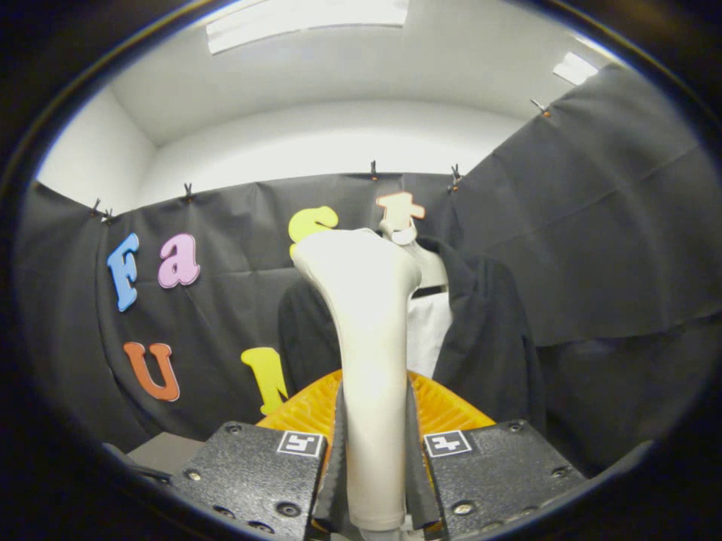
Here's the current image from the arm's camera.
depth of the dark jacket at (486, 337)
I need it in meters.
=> 0.301 meters.
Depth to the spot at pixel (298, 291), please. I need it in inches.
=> 13.7 inches.
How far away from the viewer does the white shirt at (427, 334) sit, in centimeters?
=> 31.2 centimeters.
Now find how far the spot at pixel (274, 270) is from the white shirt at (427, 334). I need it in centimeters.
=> 60.8 centimeters.
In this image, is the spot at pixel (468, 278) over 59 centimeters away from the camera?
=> Nope.
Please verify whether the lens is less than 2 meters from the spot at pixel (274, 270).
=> Yep.
